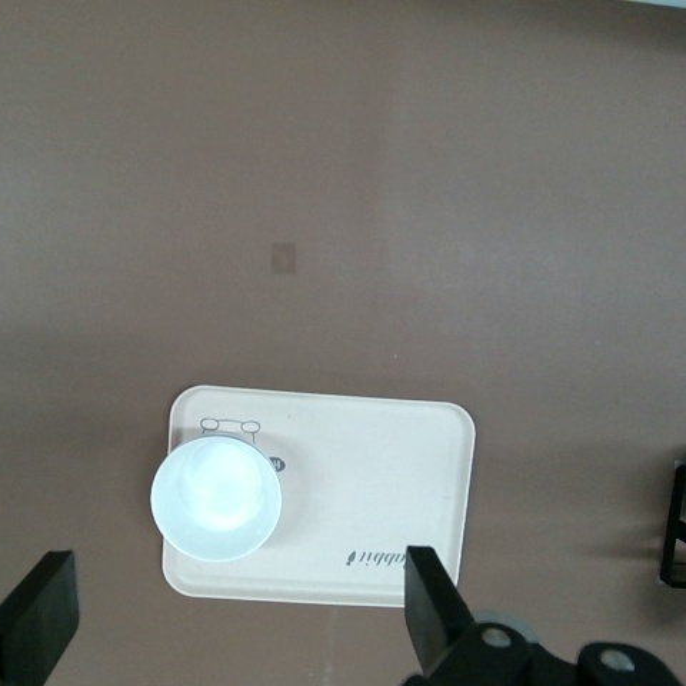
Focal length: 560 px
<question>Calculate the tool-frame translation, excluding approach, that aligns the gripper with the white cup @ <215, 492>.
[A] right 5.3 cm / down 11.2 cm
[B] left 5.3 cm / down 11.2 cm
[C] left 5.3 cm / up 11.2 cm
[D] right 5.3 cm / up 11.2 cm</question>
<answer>[B]</answer>
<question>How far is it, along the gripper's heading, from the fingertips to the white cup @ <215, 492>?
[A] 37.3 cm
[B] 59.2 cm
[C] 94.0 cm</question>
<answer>[A]</answer>
